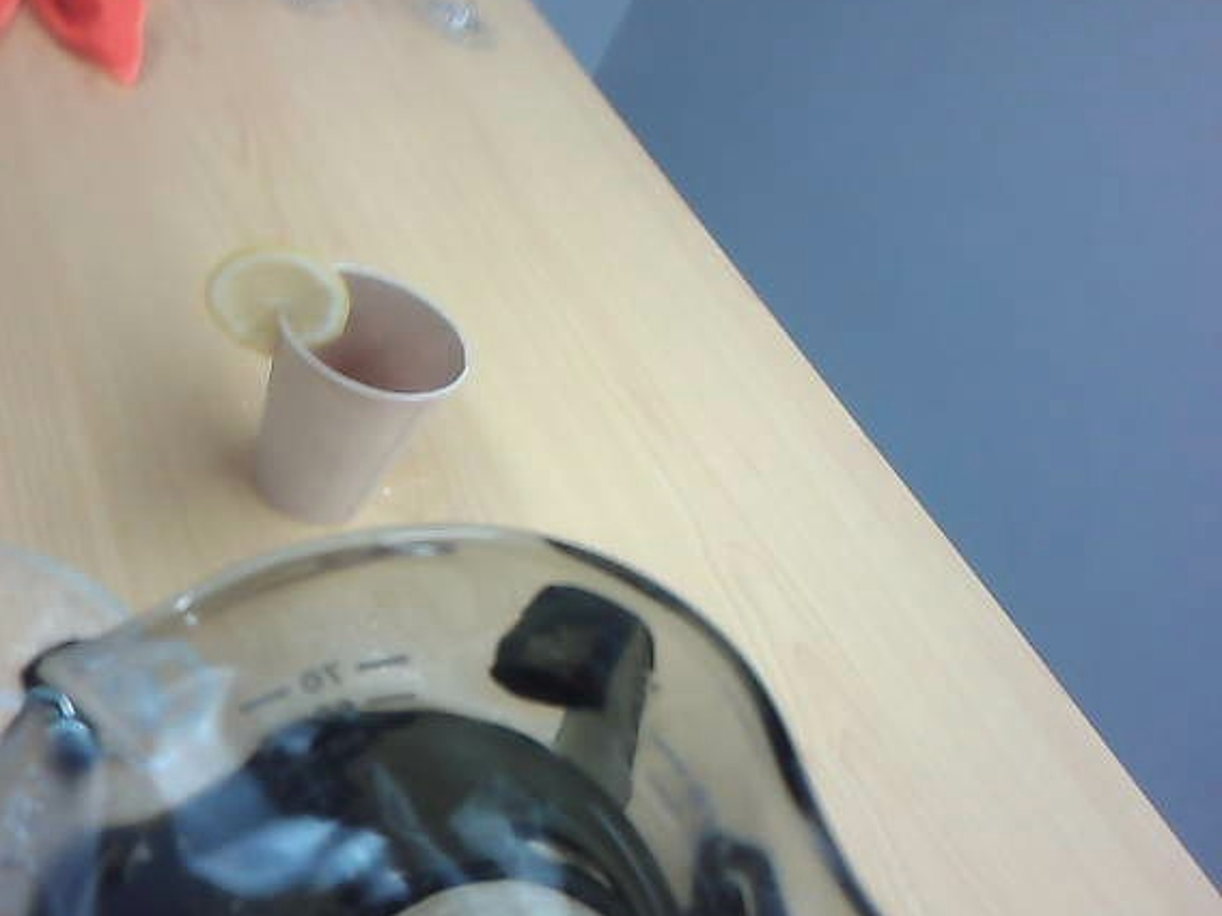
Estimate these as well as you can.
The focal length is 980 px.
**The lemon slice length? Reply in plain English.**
A ruler laid along the lemon slice would read about 1.9 in.

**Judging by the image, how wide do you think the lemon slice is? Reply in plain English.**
To grasp the lemon slice, the gripper must open about 1.3 in.

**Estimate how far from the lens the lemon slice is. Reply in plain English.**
Looking through the camera, the lemon slice is about 13.9 in away.

